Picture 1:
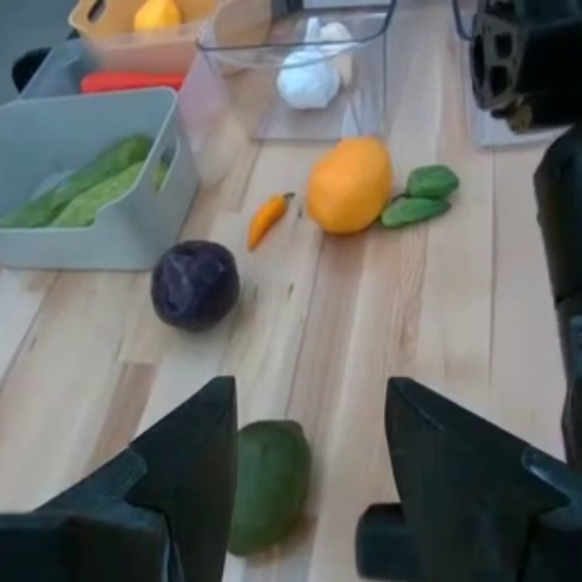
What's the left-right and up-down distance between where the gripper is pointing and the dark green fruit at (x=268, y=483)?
To line the gripper up with the dark green fruit at (x=268, y=483), it should move 0.7 centimeters to the left and 12.7 centimeters down.

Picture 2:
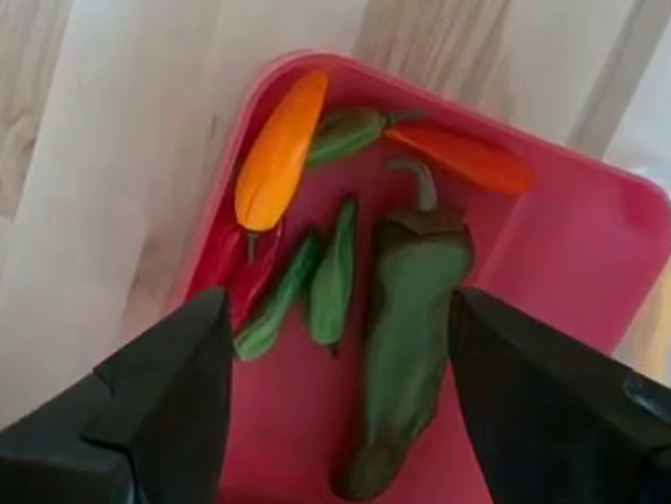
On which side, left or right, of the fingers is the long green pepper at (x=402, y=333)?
The side of the gripper that the long green pepper at (x=402, y=333) is on is the right.

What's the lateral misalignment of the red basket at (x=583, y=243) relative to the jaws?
The lateral offset of the red basket at (x=583, y=243) from the gripper fingertips is 8.6 centimeters to the right.

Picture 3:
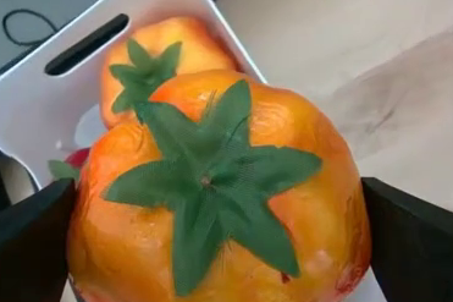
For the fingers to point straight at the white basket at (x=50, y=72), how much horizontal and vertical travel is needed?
To point right at the white basket at (x=50, y=72), I need to shift 8.5 centimeters to the left and 1.0 centimeters up.

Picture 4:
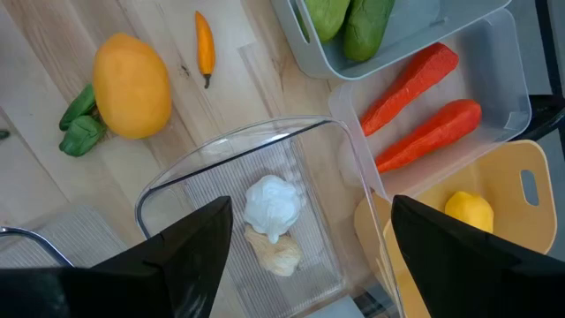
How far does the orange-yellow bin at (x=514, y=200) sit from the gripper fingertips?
Right now, the orange-yellow bin at (x=514, y=200) is 35.0 centimeters from the gripper tips.

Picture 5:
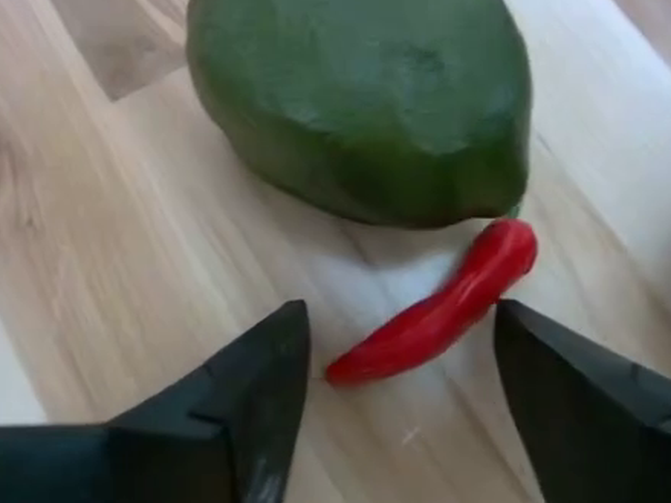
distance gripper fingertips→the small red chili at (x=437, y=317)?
The Euclidean distance from the gripper fingertips to the small red chili at (x=437, y=317) is 1.0 centimeters.

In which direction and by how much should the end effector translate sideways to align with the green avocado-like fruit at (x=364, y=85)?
Centering the tool tip on the green avocado-like fruit at (x=364, y=85) calls for a sideways translation of 0.9 centimeters to the left.

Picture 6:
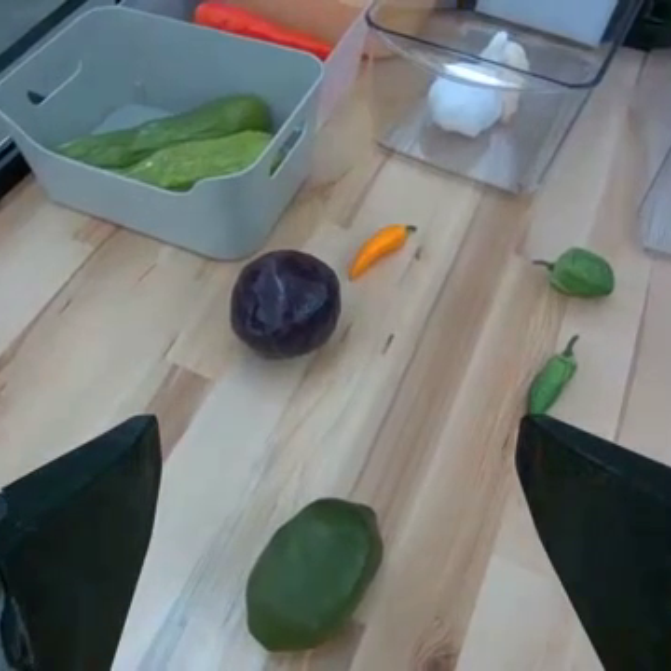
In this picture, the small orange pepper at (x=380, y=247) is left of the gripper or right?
In this image, the small orange pepper at (x=380, y=247) sits on the gripper's right.

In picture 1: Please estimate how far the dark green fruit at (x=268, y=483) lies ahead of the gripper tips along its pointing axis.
Only counting the approach direction, the dark green fruit at (x=268, y=483) is forward of the fingertip plane by 14.2 centimeters.

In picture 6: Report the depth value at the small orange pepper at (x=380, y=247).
The camera's distance to the small orange pepper at (x=380, y=247) comes out to 40.5 centimeters.

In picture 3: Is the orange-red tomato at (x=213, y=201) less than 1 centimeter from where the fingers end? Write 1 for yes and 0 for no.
0

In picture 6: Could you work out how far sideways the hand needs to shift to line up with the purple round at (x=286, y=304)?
The lateral move that lines the hand up with the purple round at (x=286, y=304) is 1.0 centimeters to the left.

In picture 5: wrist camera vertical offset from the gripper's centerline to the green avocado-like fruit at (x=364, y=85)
In the gripper's frame, the green avocado-like fruit at (x=364, y=85) sits relative to its pointing line, up or down, at 5.1 centimeters up.

